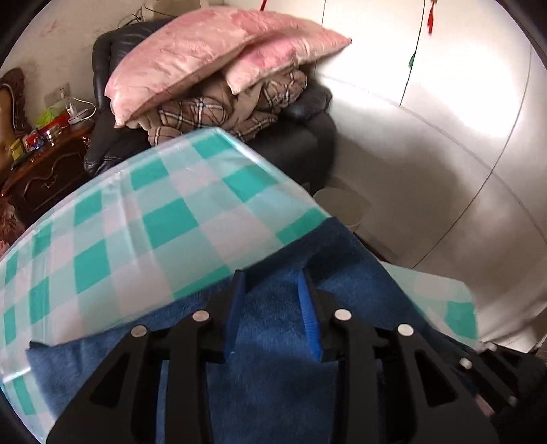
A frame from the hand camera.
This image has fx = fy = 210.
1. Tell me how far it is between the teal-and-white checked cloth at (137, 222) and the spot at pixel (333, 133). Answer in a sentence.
The vector from the teal-and-white checked cloth at (137, 222) to the spot at pixel (333, 133) has a length of 78.4 cm.
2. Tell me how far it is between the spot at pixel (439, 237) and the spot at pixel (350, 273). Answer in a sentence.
The vector from the spot at pixel (439, 237) to the spot at pixel (350, 273) has a length of 81.0 cm.
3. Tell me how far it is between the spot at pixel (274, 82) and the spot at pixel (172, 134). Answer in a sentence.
The vector from the spot at pixel (274, 82) to the spot at pixel (172, 134) has a length of 35.5 cm.
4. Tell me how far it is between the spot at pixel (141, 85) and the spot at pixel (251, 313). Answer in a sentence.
The vector from the spot at pixel (141, 85) to the spot at pixel (251, 313) has a length of 51.6 cm.
